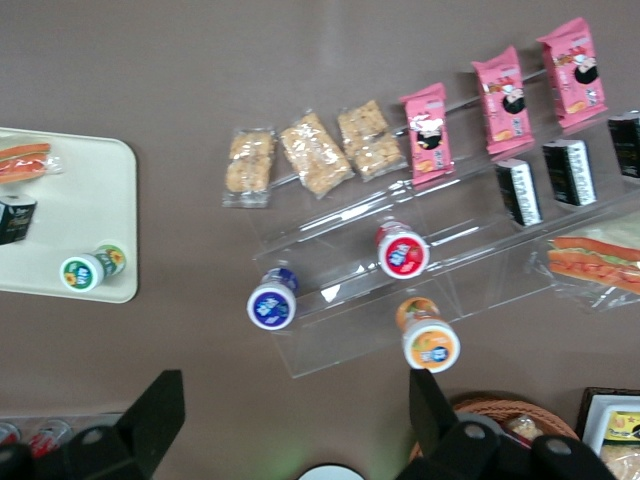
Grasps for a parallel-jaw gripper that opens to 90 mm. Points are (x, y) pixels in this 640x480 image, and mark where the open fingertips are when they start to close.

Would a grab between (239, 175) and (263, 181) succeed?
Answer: No

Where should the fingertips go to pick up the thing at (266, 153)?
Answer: [[224, 164], [278, 170]]

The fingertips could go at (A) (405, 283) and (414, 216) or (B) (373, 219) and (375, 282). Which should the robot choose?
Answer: A

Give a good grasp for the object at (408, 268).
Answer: [[372, 265], [428, 232]]

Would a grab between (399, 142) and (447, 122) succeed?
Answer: Yes

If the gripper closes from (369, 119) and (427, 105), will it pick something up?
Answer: No

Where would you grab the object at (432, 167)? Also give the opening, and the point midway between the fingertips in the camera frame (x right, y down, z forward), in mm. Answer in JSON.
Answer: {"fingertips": [[399, 143], [449, 134]], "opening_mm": 70, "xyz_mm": [140, -143, 538]}

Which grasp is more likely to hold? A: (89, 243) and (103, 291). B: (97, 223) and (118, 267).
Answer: A

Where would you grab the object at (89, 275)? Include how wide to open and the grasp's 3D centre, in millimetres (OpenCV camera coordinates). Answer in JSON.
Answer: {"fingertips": [[78, 247], [104, 289]], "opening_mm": 73, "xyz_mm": [-352, 43, 579]}

